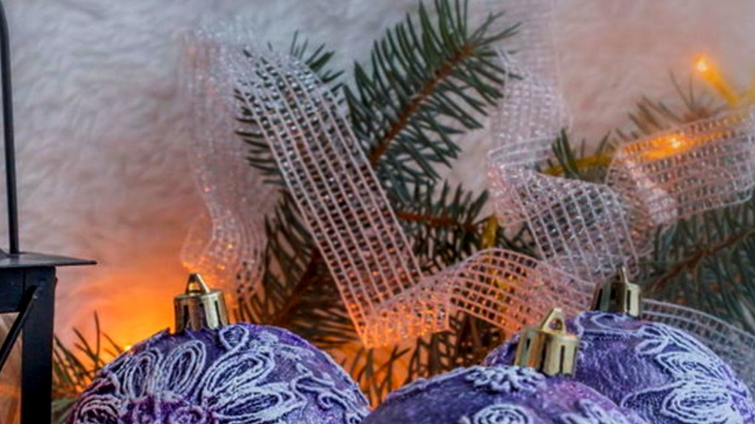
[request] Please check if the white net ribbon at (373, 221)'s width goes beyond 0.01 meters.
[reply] Yes.
